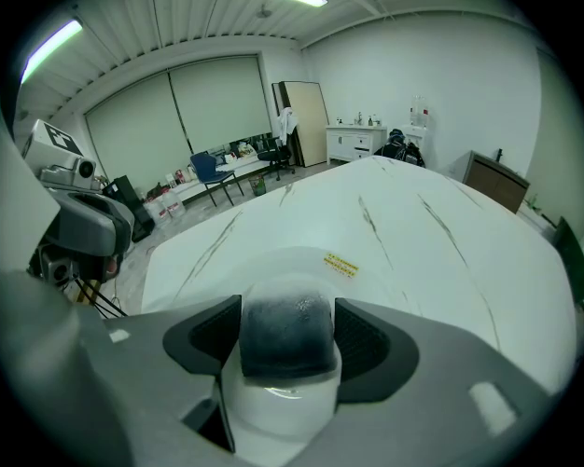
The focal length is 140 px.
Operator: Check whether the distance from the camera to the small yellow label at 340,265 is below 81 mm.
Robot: no
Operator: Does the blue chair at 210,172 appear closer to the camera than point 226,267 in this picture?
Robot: no
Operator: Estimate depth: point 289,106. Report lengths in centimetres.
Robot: 228.7 cm
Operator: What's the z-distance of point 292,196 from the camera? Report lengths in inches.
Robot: 10.6 in
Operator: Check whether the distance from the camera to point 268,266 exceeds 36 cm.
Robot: no
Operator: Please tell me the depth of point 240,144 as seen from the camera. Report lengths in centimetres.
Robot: 282.7 cm
